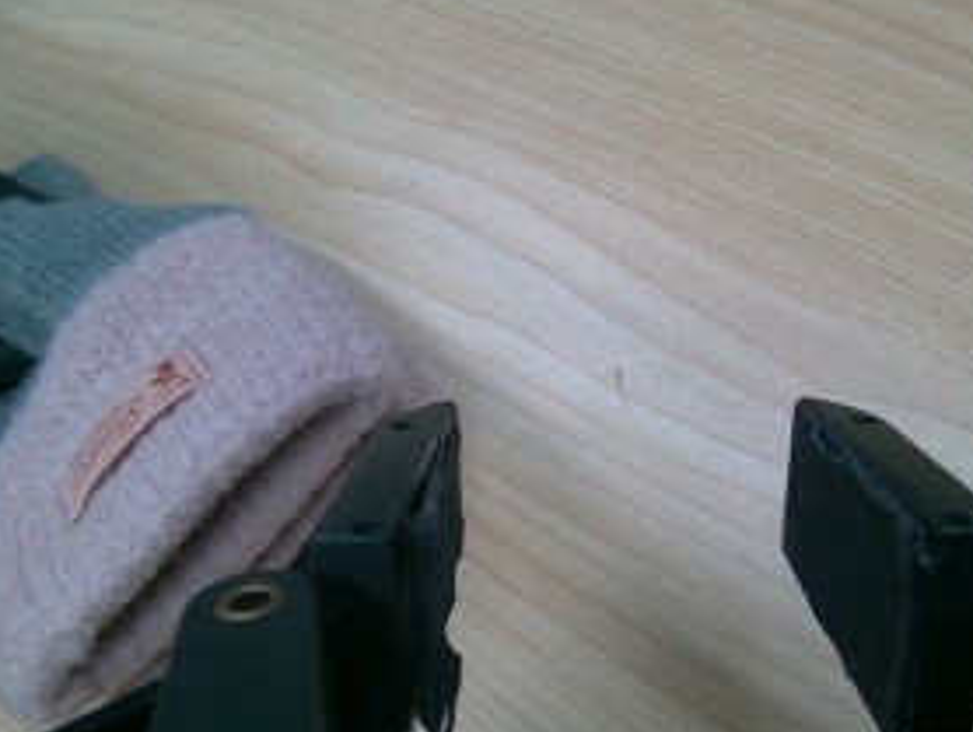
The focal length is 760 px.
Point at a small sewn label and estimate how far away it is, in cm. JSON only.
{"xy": [180, 373], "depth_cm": 13.2}
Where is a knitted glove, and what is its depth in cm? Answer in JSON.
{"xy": [134, 481], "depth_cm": 12.6}
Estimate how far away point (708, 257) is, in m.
0.17
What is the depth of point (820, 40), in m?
0.20
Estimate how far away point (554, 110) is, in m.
0.20
